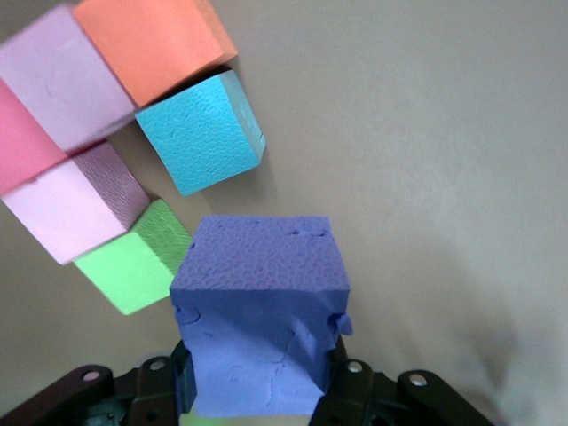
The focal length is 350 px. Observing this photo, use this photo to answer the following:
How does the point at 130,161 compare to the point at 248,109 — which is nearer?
the point at 248,109

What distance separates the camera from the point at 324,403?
0.296ft

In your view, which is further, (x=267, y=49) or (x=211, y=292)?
(x=267, y=49)

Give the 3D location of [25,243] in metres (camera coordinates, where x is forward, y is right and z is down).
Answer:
(0.319, -0.245, 0.025)

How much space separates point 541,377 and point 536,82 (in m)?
0.320

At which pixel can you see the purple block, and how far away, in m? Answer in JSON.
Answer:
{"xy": [257, 319], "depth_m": 0.116}

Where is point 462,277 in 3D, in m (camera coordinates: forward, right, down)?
(0.323, 0.166, 0.057)

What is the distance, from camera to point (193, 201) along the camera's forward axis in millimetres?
296

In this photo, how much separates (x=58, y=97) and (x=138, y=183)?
9.9 cm

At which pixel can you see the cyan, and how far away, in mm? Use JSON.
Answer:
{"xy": [202, 132], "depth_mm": 210}

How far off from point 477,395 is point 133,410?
0.430 metres

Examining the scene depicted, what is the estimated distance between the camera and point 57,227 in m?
0.240

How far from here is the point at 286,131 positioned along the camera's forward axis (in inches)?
10.57

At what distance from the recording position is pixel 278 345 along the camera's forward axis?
0.400 feet

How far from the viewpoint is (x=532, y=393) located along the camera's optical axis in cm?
38.8

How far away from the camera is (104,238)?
0.244 meters

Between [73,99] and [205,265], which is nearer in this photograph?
[205,265]

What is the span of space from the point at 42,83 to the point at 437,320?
1.238ft

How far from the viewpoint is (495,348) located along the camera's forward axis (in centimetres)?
36.0
